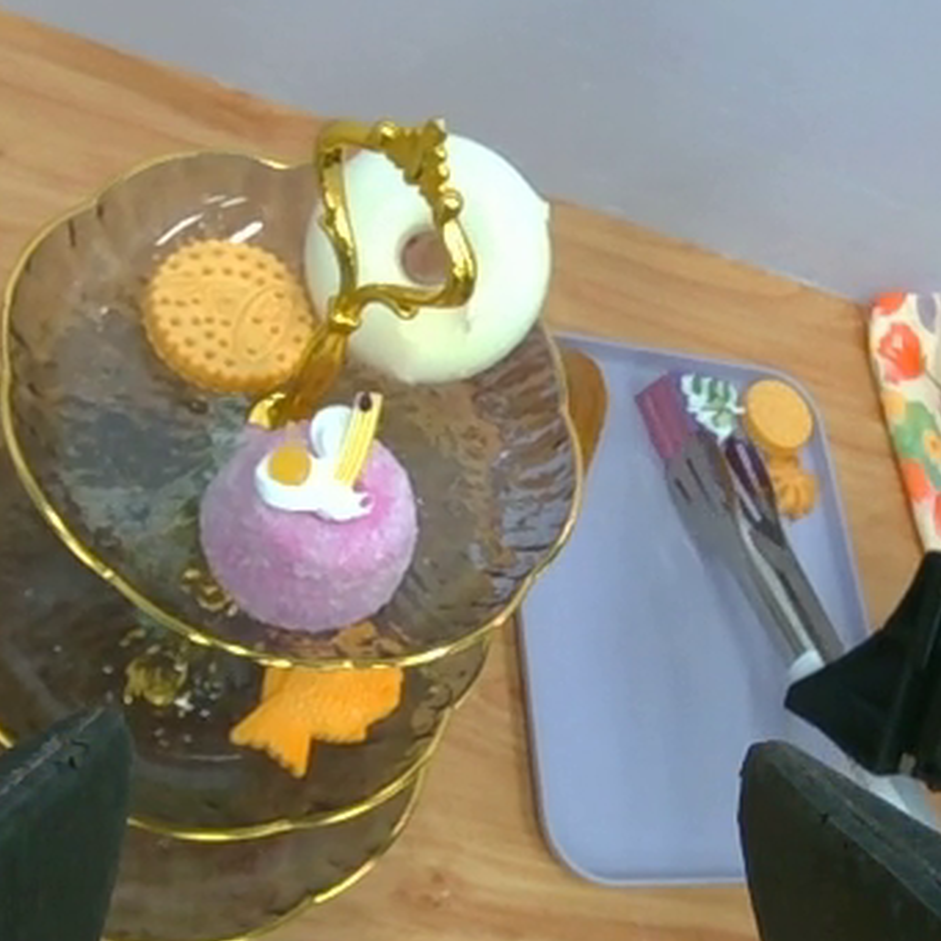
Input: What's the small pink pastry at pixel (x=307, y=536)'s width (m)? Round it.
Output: 0.05
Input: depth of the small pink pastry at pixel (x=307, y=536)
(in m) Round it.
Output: 0.29
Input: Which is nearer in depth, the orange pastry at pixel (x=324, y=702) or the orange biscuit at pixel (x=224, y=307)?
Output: orange biscuit
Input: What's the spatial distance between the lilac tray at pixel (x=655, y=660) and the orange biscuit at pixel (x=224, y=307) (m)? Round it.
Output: 0.36
